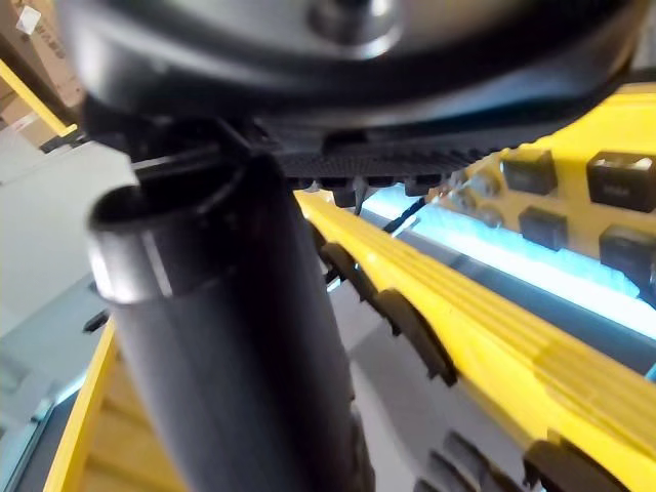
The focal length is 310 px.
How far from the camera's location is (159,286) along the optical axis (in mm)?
39

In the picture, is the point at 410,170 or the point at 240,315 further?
the point at 410,170

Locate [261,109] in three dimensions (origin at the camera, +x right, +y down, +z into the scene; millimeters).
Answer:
(-11, -22, 47)

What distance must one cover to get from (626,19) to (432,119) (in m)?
0.030

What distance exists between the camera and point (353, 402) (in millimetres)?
76

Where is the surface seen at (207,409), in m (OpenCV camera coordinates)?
(-0.019, 0.023, 0.045)

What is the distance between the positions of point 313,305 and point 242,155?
2.9 cm

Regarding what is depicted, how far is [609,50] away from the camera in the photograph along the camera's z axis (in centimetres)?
4.2

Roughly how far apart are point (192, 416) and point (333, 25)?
2.26 inches

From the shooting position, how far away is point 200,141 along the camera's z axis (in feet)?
0.159

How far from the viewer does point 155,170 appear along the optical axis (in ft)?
0.160

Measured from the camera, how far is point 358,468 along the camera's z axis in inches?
2.87

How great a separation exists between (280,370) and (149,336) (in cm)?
1.9

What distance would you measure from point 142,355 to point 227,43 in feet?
0.142

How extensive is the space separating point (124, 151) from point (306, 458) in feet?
0.198

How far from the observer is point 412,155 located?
0.062 metres

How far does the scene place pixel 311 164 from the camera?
6.5 cm

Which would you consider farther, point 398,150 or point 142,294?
point 398,150

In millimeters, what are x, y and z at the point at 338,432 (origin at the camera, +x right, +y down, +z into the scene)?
(1, 36, 61)

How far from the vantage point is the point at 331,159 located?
0.203 ft
